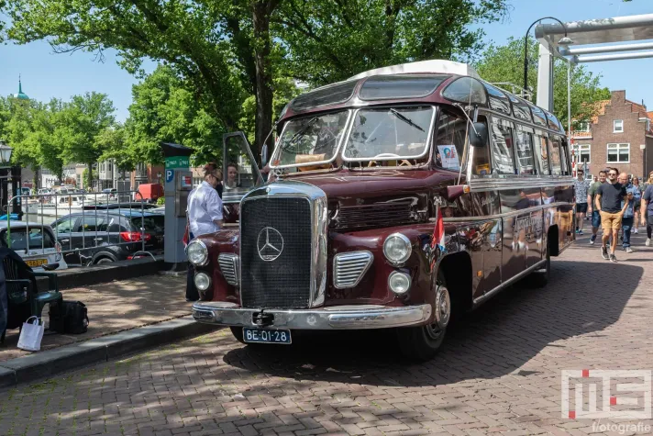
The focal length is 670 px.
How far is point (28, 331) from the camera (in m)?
6.871
